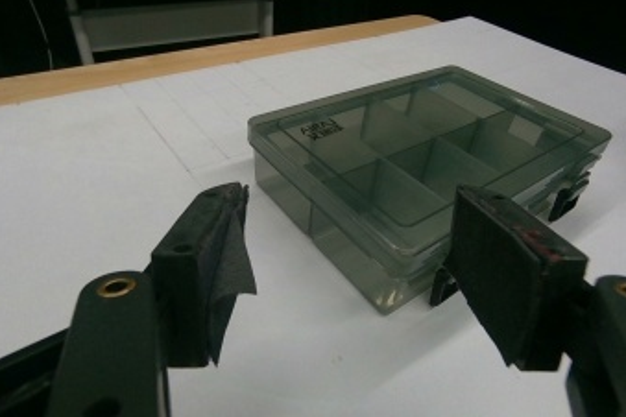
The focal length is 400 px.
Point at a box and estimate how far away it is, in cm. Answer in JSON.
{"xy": [433, 148], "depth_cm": 25.5}
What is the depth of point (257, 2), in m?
1.781
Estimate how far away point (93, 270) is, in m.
0.204
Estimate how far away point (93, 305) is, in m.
0.064
